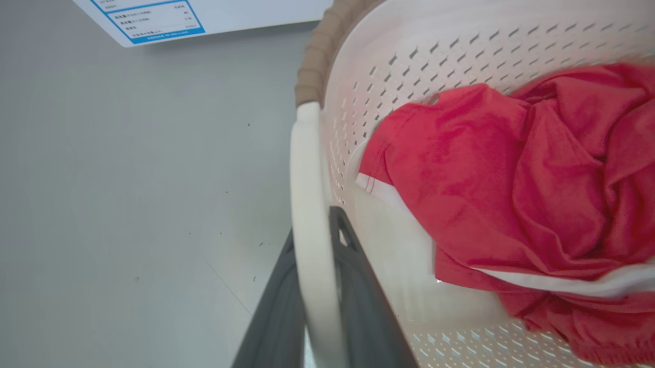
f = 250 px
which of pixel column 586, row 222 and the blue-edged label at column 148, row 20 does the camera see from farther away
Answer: The blue-edged label at column 148, row 20.
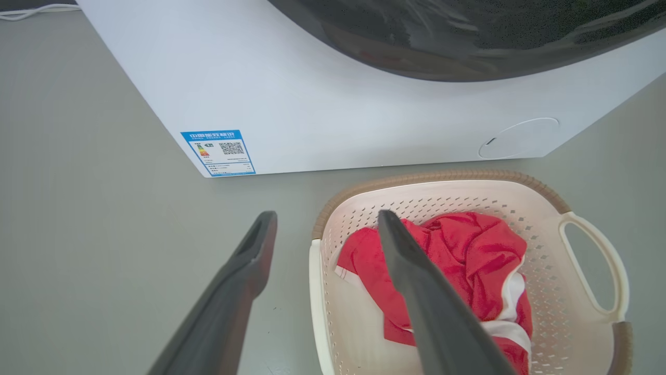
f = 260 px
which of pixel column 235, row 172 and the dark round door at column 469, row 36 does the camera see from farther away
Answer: Pixel column 235, row 172.
